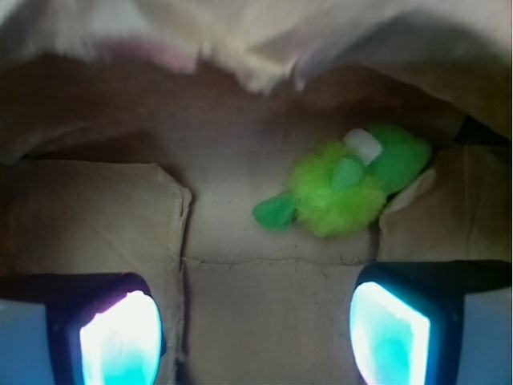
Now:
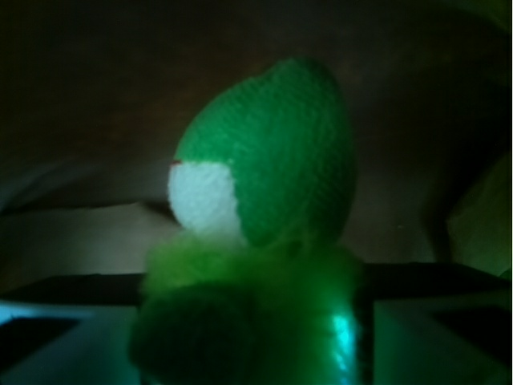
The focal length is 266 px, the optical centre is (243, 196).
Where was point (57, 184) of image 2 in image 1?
[83, 140]
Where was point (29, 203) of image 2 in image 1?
[50, 151]
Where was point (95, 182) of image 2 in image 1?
[118, 145]
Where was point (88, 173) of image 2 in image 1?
[114, 137]
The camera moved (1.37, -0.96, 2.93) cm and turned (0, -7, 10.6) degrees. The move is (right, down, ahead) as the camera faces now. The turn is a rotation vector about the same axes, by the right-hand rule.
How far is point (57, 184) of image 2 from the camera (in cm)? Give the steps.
In image 1: (83, 140)
Lens distortion: too large to triangulate
Depth ≈ 11.6 cm
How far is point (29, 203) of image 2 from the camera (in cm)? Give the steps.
In image 1: (50, 151)
Lens distortion: too large to triangulate
Depth ≈ 12.3 cm
